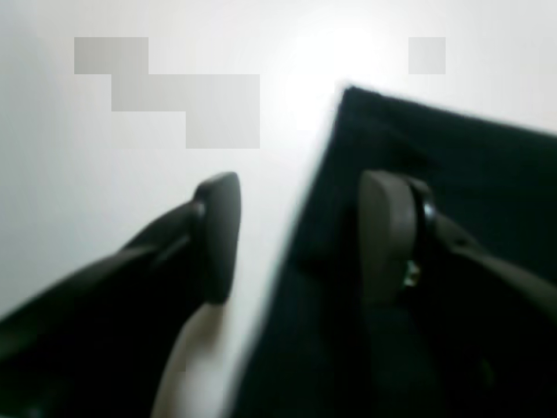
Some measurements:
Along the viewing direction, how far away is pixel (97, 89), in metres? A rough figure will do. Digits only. 0.17
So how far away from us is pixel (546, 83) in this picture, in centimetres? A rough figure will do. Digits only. 16
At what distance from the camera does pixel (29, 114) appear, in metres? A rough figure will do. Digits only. 0.17
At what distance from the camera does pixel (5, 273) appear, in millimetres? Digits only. 161
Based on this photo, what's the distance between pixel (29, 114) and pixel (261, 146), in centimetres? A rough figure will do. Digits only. 12
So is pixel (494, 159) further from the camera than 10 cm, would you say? yes
